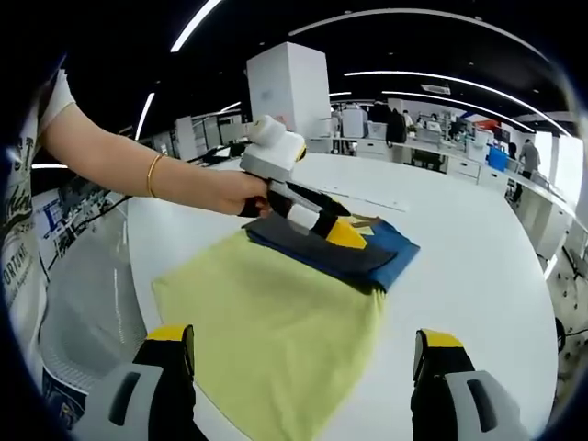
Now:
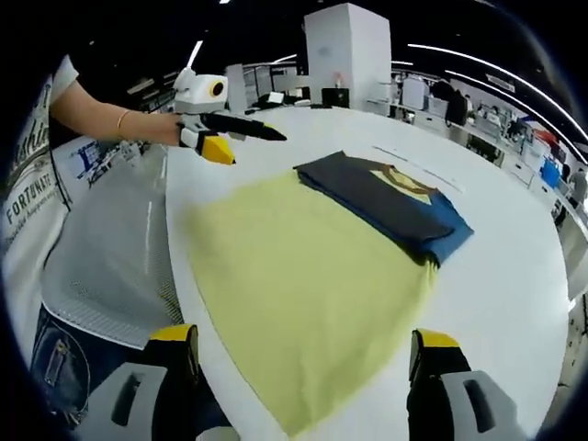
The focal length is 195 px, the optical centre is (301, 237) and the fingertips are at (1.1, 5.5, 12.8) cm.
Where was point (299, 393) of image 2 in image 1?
[279, 425]
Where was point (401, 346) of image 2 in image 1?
[363, 373]
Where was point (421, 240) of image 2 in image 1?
[365, 272]
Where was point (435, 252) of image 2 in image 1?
[379, 281]
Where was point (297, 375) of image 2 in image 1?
[273, 411]
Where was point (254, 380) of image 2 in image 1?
[239, 420]
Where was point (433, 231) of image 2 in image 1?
[376, 260]
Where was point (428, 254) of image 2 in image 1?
[374, 284]
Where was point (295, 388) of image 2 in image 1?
[274, 421]
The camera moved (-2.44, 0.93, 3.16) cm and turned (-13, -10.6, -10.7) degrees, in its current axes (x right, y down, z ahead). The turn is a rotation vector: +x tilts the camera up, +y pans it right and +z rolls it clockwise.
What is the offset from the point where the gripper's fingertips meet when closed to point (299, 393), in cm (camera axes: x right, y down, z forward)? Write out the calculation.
In image 1: (279, 425)
Lens distortion: too large to triangulate
Depth by eye ≈ 12.9 cm
Right of the camera ≈ -0.2 cm
Down from the camera ≈ 13.5 cm
Offset = (right, down, depth) − fingertips = (-0.2, 13.5, 12.9) − (1.1, 5.5, 12.8) = (-1.3, 8.0, 0.1) cm
Would the fingertips close on that exact spot? no
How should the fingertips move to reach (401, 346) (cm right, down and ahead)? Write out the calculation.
In image 1: (363, 373)
Lens distortion: too large to triangulate
Depth by eye ≈ 14.9 cm
Right of the camera ≈ 9.6 cm
Down from the camera ≈ 10.6 cm
Offset = (right, down, depth) − fingertips = (9.6, 10.6, 14.9) − (1.1, 5.5, 12.8) = (8.5, 5.1, 2.1) cm
Would the fingertips close on that exact spot? no
